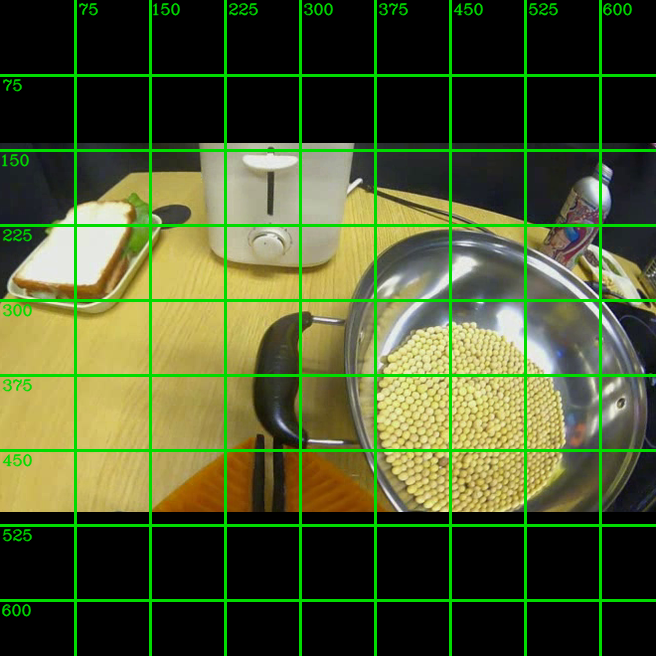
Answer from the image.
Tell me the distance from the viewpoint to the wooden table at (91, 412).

0.165 metres

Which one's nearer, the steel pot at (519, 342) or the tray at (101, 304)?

The tray

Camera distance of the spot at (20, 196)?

0.307 metres

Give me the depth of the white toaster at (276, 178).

0.197 metres

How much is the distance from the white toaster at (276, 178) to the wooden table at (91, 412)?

0.226 metres

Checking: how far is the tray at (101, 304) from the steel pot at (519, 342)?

0.361 metres

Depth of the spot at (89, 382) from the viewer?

0.177 metres

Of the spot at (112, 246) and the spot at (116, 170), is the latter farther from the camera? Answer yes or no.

Yes

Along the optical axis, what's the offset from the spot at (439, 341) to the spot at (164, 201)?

0.083 metres

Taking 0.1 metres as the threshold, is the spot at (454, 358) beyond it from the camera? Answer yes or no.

Yes

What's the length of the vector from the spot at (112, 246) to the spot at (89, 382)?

0.131 metres

